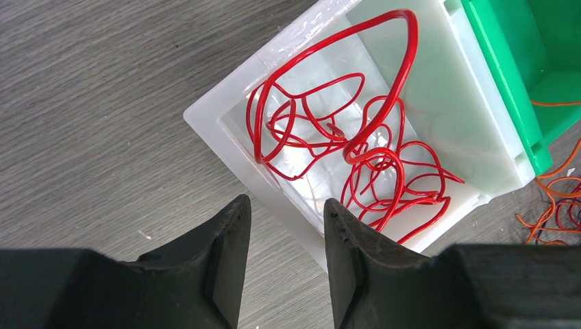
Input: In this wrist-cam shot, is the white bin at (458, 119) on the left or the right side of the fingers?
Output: Right
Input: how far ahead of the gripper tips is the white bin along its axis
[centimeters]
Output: ~4.2 cm
